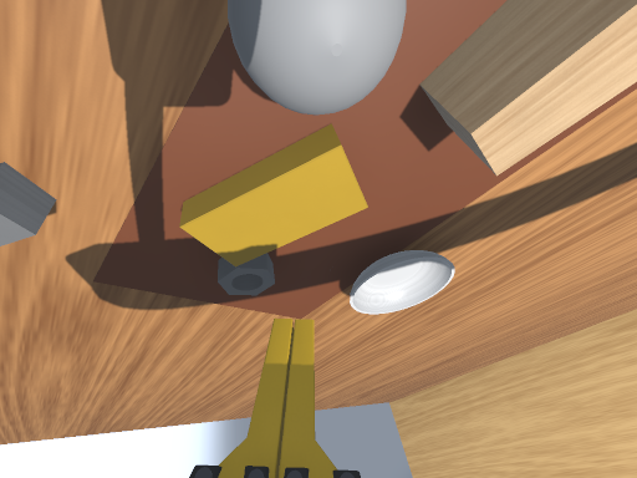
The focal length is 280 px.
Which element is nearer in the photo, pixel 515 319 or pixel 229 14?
pixel 229 14

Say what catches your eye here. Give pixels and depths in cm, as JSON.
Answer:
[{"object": "block", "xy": [534, 74], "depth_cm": 10.3}, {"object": "box", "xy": [276, 199], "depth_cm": 15.5}, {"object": "nut", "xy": [246, 280], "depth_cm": 23.2}, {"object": "bowl", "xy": [401, 281], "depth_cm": 30.5}, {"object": "ball", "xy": [316, 49], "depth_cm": 7.4}]

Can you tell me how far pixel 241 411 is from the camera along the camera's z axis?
0.688m

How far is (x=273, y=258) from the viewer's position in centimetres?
23.3

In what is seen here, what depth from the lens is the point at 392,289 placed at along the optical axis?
0.309 m

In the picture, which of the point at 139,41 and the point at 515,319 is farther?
the point at 515,319

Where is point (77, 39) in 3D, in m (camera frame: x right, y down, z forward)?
(-0.092, -0.076, 0.106)

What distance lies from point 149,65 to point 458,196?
0.212 meters

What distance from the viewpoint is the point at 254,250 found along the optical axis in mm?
185

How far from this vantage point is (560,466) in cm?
71.3

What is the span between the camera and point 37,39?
0.340ft

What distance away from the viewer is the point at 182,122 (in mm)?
136

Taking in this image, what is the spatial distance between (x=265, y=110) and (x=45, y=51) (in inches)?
3.36

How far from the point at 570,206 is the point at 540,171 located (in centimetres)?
8.4

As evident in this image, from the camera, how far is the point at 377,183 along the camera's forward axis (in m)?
0.192

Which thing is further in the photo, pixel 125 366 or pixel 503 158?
pixel 125 366

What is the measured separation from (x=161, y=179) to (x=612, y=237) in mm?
483

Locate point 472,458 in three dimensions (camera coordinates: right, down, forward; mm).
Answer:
(479, 685, 864)
